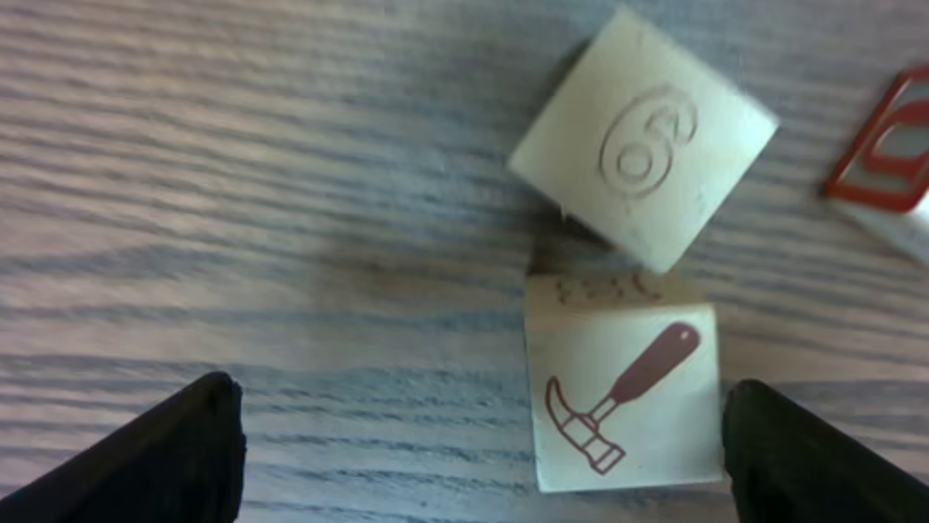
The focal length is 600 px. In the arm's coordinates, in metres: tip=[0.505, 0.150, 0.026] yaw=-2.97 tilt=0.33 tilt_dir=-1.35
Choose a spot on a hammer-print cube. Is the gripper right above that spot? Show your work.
Hammer-print cube: pixel (622, 347)
Where the gripper would land: (499, 342)
Error right in the image: about 0.020 m
Error up in the image: about 0.010 m
Image right, in the arm's axes = (cos(yaw), sin(yaw)) = (cos(-2.97), sin(-2.97)) = (-0.985, -0.171)
Image up, in the arm's axes = (-sin(yaw), cos(yaw)) = (0.171, -0.985)
Move = error right * image right + error up * image up = 0.020 * (-0.985, -0.171) + 0.010 * (0.171, -0.985) = (-0.018, -0.013) m
Target = tip + move = (0.505, 0.150) + (-0.018, -0.013) = (0.487, 0.137) m
Distance to move = sqrt((-0.018)^2 + (-0.013)^2) = 0.022 m
Lined up (within 0.02 m)? 0.022 >= 0.02, so no
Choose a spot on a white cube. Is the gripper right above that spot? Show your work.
White cube: pixel (642, 144)
Where the gripper would land: (499, 342)
Error right in the image: about 0.021 m
Error up in the image: about 0.042 m
Image right, in the arm's axes = (cos(yaw), sin(yaw)) = (cos(-2.97), sin(-2.97)) = (-0.985, -0.171)
Image up, in the arm's axes = (-sin(yaw), cos(yaw)) = (0.171, -0.985)
Move = error right * image right + error up * image up = 0.021 * (-0.985, -0.171) + 0.042 * (0.171, -0.985) = (-0.014, -0.045) m
Target = tip + move = (0.505, 0.150) + (-0.014, -0.045) = (0.491, 0.105) m
Distance to move = sqrt((-0.014)^2 + (-0.045)^2) = 0.047 m
Lined up (within 0.02 m)? 0.047 >= 0.02, so no
